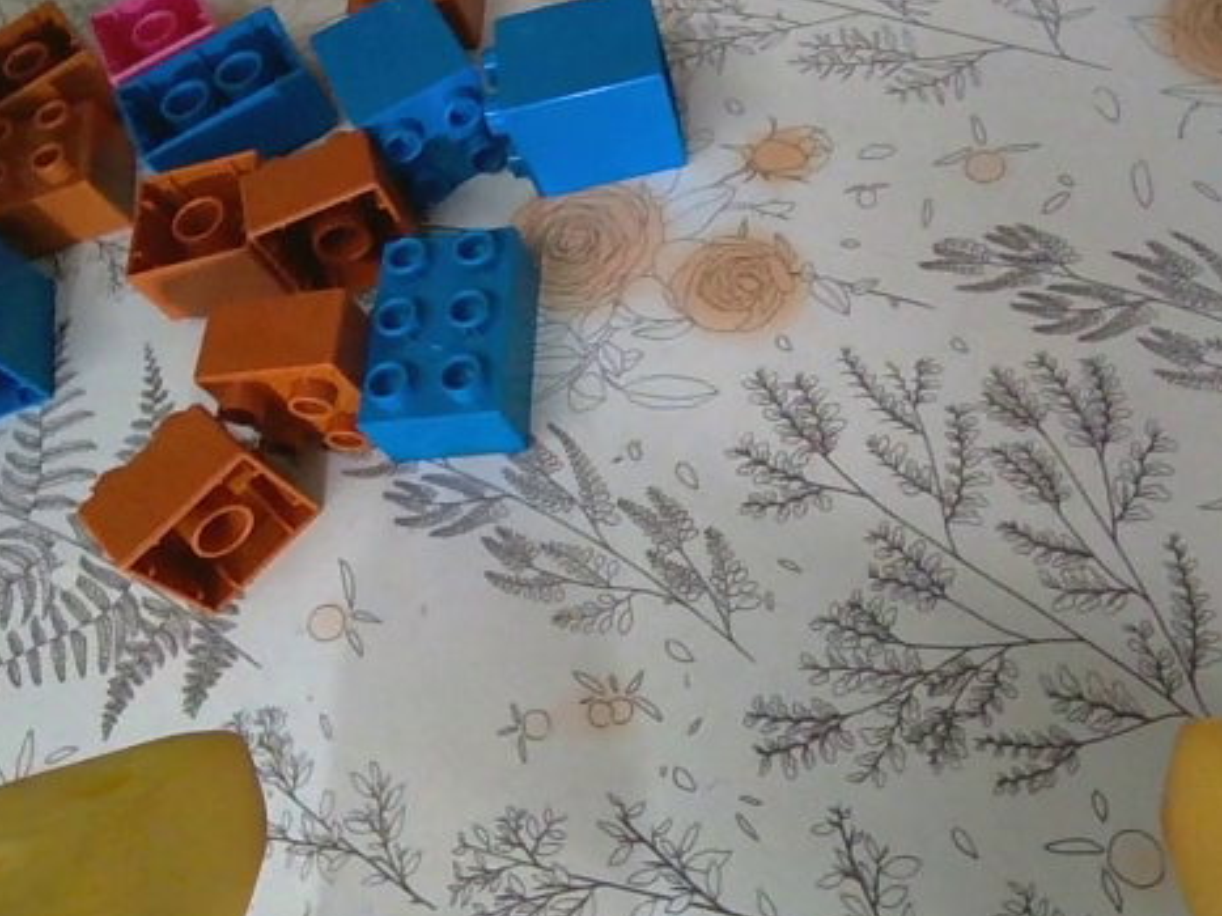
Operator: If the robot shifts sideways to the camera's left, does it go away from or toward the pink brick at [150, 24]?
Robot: toward
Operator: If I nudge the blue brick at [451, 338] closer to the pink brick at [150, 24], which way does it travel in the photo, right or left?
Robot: left
